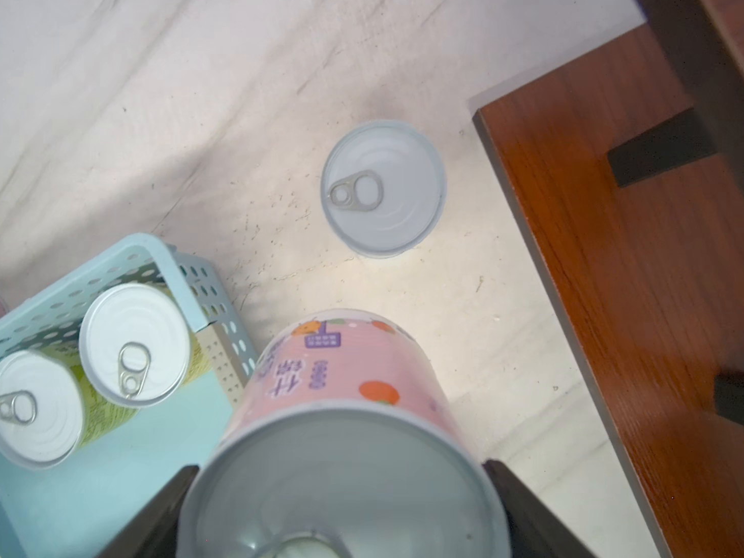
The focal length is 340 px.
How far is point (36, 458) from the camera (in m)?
0.23
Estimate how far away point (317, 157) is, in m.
0.27
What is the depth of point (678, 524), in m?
0.23
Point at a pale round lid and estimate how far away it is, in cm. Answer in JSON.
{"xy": [132, 320], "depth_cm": 22.0}
